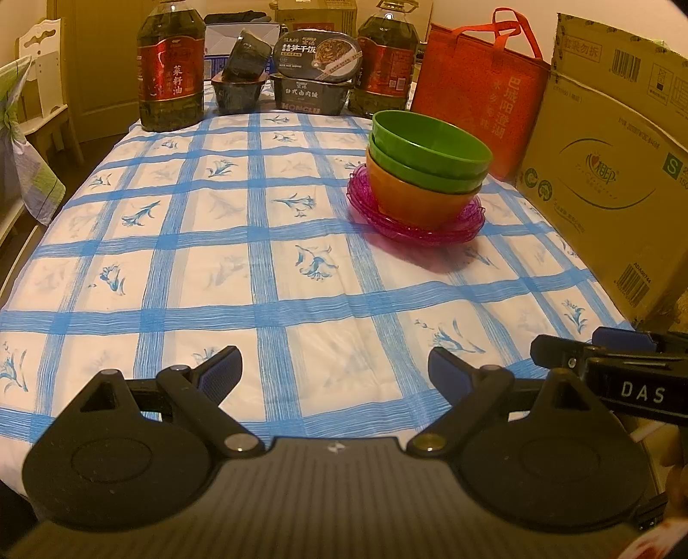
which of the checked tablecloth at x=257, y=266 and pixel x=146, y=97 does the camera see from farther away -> Pixel x=146, y=97
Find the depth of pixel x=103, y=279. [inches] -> About 11.2in
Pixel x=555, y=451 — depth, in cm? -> About 4.8cm
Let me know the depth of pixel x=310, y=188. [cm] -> About 44.8cm
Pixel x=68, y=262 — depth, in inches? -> About 11.4in
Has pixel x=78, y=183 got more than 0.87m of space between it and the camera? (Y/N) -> Y
